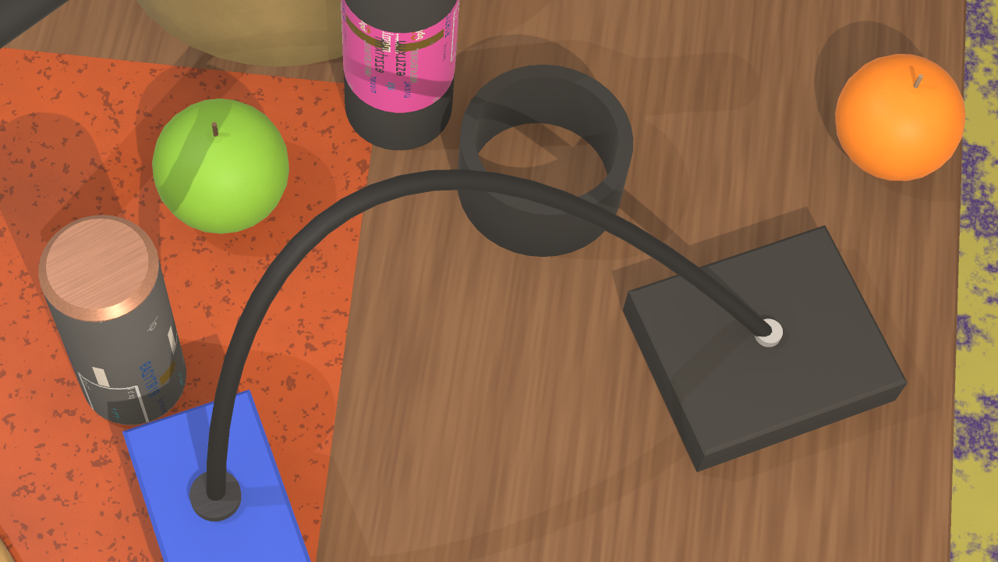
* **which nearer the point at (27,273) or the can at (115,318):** the can at (115,318)
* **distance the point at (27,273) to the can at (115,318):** 17.0 cm
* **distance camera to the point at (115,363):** 82.2 cm
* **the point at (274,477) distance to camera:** 81.8 cm
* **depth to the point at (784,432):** 89.9 cm
